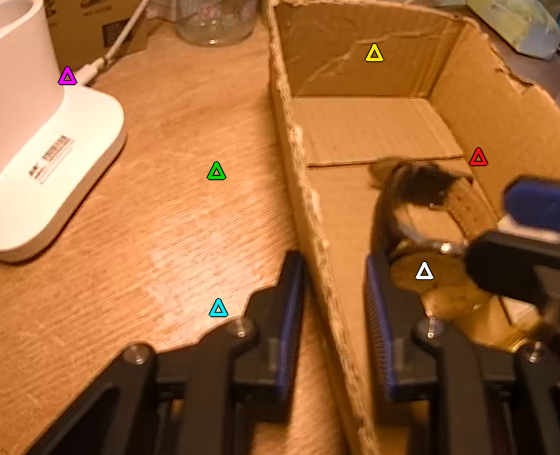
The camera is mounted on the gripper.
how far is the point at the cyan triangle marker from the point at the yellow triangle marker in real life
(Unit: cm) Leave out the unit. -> 15.9
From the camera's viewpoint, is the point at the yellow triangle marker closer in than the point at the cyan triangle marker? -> no
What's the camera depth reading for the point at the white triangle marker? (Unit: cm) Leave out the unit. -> 11.4
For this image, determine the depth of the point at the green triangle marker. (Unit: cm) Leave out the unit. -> 16.3
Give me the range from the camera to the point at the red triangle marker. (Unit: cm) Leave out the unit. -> 17.2
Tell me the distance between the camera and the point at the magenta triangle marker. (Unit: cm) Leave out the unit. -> 18.6
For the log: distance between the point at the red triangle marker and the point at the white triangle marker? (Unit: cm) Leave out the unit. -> 10.2
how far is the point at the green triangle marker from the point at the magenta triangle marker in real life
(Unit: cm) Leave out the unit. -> 14.1
